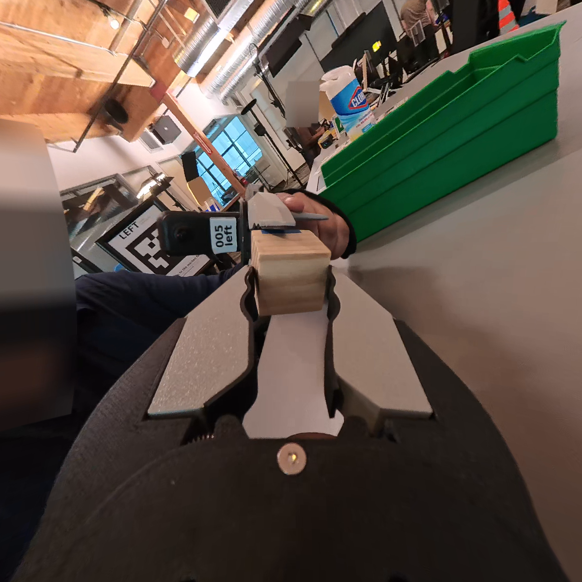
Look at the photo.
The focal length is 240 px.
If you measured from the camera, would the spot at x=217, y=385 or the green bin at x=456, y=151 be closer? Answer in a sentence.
Between the green bin at x=456, y=151 and the spot at x=217, y=385, the nearer to the camera turns out to be the spot at x=217, y=385.
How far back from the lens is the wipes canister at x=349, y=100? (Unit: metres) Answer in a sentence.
The wipes canister at x=349, y=100 has a depth from the camera of 0.660 m.
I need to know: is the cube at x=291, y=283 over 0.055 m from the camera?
Yes
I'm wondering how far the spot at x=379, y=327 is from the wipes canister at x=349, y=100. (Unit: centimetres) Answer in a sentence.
The direct distance between the wipes canister at x=349, y=100 and the spot at x=379, y=327 works out to 78.8 cm.
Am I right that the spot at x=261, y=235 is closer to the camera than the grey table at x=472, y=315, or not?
Yes
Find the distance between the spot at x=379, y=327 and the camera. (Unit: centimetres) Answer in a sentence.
The spot at x=379, y=327 is at a depth of 8.9 cm.
